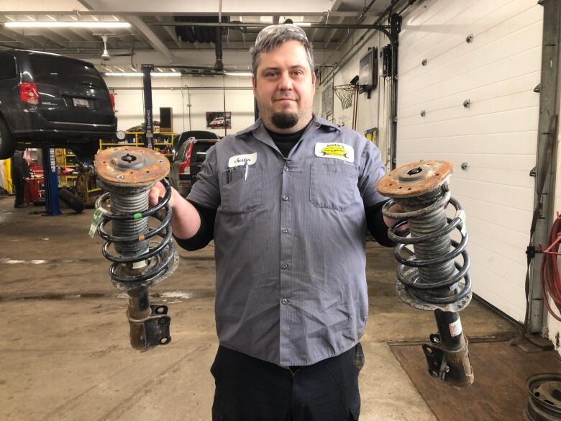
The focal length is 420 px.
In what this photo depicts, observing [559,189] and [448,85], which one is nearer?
[559,189]

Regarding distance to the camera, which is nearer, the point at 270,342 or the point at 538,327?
the point at 270,342

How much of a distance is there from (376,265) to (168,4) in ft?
18.8

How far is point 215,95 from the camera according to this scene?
1600cm

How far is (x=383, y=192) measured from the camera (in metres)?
1.08

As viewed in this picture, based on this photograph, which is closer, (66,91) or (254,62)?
(254,62)

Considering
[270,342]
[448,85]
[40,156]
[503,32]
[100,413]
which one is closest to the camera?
[270,342]

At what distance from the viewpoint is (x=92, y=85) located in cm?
646

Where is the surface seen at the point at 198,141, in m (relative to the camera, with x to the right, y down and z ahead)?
(-1.76, -1.48, 8.93)

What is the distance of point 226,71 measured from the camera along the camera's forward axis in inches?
483

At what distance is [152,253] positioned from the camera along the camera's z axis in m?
1.15

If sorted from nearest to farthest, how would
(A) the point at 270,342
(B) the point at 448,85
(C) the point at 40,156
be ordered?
(A) the point at 270,342, (B) the point at 448,85, (C) the point at 40,156

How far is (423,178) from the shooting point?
1.04m

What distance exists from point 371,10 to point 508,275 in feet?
16.7

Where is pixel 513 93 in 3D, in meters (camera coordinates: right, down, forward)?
(1.84, -0.92, 3.30)

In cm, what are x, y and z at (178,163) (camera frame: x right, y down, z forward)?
(-225, -103, 916)

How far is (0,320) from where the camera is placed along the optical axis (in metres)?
3.62

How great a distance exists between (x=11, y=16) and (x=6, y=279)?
8.00m

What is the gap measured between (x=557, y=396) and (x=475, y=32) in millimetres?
3082

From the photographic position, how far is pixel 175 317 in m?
3.66

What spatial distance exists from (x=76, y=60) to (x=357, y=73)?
17.7ft

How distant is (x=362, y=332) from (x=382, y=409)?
1.17 meters

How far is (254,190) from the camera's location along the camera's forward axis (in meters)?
1.40
